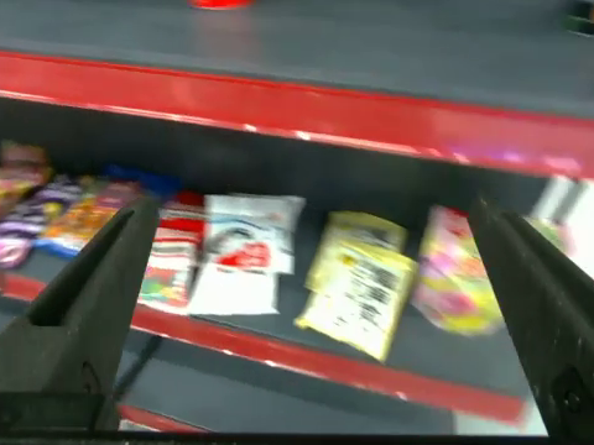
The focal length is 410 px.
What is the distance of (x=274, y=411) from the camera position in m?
0.93

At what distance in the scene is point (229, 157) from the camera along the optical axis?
0.78 meters

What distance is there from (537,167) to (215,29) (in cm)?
31.3

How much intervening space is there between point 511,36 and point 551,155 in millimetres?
157

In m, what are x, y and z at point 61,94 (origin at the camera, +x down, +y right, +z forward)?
(-0.116, -0.213, 0.358)

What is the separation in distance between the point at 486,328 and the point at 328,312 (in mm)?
242

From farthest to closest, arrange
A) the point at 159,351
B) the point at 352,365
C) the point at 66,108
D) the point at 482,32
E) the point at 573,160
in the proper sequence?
the point at 159,351 → the point at 66,108 → the point at 352,365 → the point at 482,32 → the point at 573,160

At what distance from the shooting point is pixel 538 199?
2.278 ft

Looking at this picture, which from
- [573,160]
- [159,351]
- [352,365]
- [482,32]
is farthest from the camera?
[159,351]

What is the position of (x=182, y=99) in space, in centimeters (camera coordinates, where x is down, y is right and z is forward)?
(-10.2, -9.4, 33.2)

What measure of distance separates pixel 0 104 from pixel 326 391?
3.160 ft

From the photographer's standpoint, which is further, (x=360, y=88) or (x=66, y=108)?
(x=66, y=108)

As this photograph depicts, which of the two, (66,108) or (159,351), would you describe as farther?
(159,351)

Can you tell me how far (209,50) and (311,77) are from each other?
0.345 ft

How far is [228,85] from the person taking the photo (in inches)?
12.57

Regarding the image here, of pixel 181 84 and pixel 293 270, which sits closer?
pixel 181 84

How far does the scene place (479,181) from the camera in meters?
0.70

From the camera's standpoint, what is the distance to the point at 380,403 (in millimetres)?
952

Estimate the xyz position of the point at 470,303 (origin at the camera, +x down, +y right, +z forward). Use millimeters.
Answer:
(116, 248, 586)

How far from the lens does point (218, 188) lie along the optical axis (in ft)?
2.77

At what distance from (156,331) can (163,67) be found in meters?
0.47

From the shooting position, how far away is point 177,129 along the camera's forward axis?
762mm

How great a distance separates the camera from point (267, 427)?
90.0 centimetres
